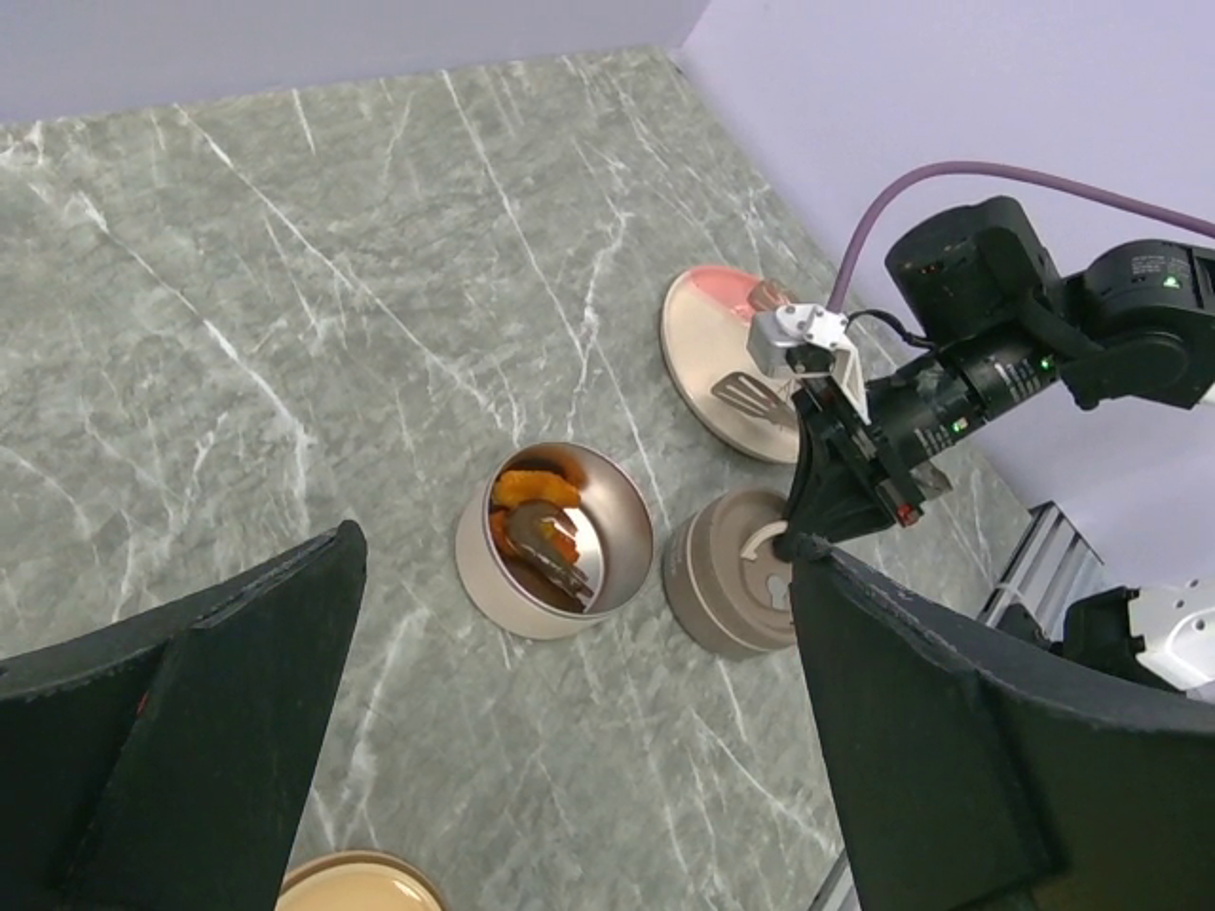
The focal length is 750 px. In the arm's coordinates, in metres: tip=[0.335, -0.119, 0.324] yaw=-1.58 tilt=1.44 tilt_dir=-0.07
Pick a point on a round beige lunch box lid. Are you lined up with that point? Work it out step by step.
Round beige lunch box lid: at (348, 881)
Where the gripper would land, going straight down: (322, 765)
Error right in the image ≈ 0.021 m
Error up in the image ≈ -0.053 m
Image right, in the arm's axes = (cos(yaw), sin(yaw)) = (cos(-1.58), sin(-1.58)) = (-0.009, -1.000)
Image up, in the arm's axes = (-sin(yaw), cos(yaw)) = (1.000, -0.009)
Move = error right · image right + error up · image up = 0.021 · (-0.009, -1.000) + (-0.053) · (1.000, -0.009) = (-0.053, -0.021) m
Goal = tip + move = (0.335, -0.119) + (-0.053, -0.021) = (0.282, -0.140) m
Distance to move = √((-0.053)² + (-0.021)²) = 0.057 m
Lined up (within 0.02 m)? 0.057 ≥ 0.02, so no
